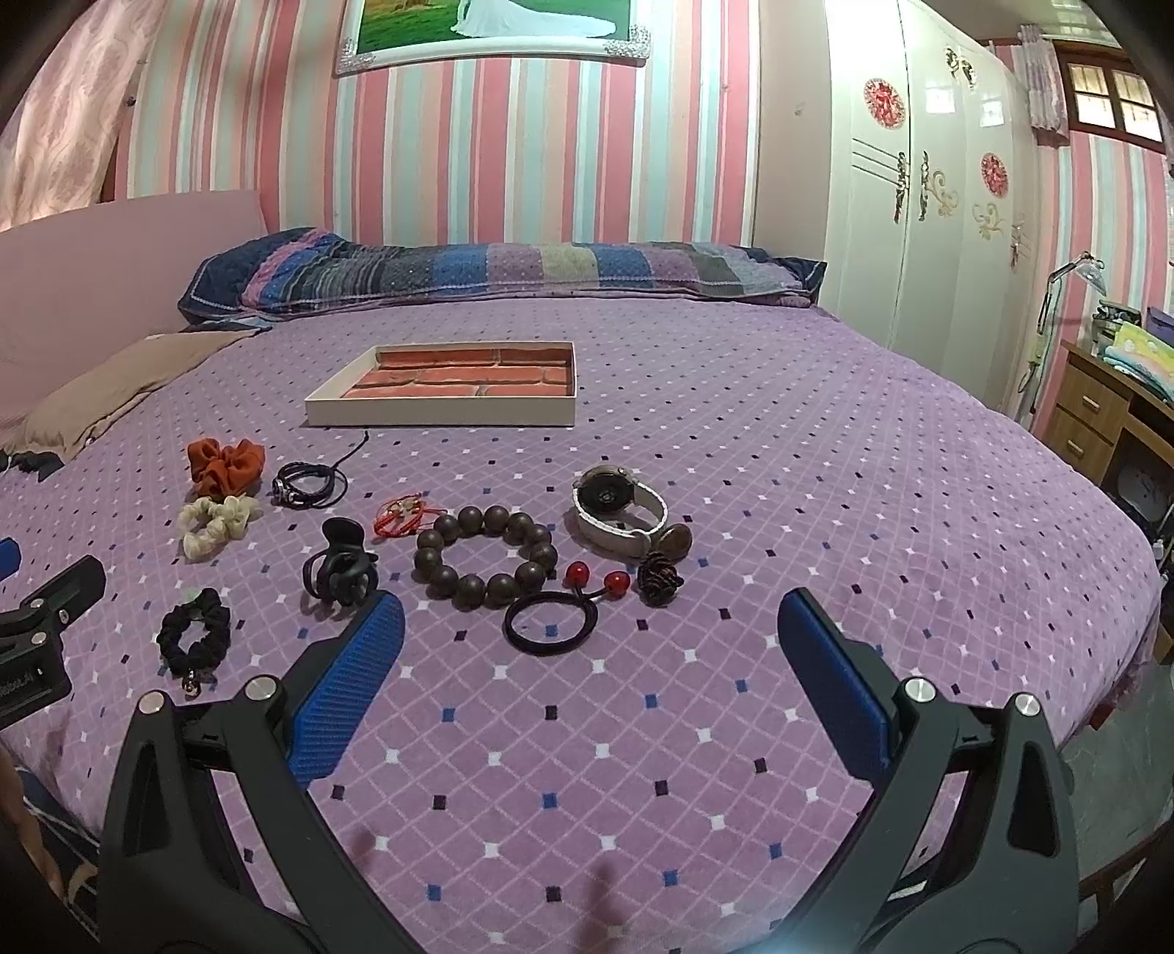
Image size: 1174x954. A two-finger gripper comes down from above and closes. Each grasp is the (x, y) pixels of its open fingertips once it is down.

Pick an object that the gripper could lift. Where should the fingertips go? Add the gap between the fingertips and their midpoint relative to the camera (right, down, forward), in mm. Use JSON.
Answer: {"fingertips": [[269, 497], [340, 490]], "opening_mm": 74, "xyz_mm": [-252, 24, 350]}

